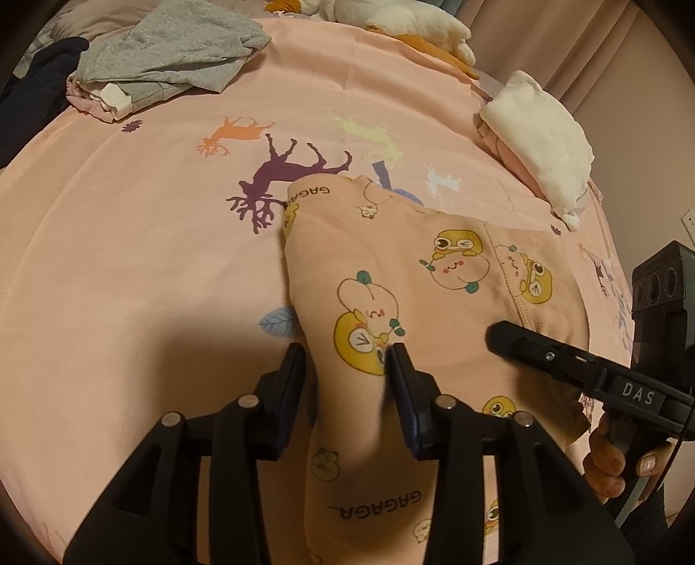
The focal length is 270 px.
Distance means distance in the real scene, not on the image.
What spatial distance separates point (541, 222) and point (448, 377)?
0.37m

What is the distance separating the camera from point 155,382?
0.313 ft

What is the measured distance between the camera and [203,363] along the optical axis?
110 mm

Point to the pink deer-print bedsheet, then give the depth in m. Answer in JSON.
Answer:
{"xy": [130, 261], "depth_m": 0.118}

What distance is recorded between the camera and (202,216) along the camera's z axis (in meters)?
0.15

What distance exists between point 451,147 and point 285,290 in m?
0.34

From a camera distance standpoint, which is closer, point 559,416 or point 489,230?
point 559,416

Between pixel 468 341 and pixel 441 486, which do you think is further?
pixel 468 341

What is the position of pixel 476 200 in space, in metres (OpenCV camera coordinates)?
(0.152, -0.099, 0.281)

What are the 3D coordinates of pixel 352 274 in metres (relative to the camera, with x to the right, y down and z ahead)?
(0.002, -0.004, 0.125)

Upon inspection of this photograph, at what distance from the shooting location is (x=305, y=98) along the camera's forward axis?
0.28m

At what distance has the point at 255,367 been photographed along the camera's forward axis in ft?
0.39

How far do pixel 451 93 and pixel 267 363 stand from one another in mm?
499

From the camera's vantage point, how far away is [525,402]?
0.375ft

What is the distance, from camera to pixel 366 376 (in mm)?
99

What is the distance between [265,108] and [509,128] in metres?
0.38

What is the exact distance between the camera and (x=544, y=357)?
4.27 inches

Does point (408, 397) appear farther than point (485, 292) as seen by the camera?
No
